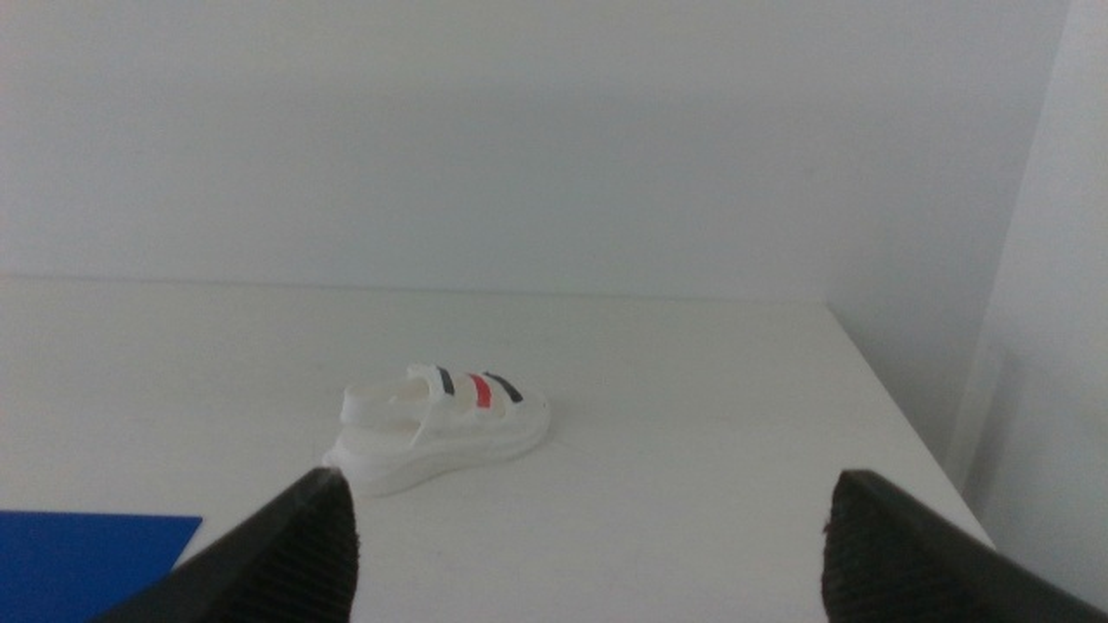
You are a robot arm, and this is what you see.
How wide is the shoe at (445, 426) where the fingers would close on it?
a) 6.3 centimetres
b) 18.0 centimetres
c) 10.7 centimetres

a)

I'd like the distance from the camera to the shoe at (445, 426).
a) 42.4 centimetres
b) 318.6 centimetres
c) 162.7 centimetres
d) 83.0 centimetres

a)

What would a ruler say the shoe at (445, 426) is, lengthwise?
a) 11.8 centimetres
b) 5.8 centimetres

a)

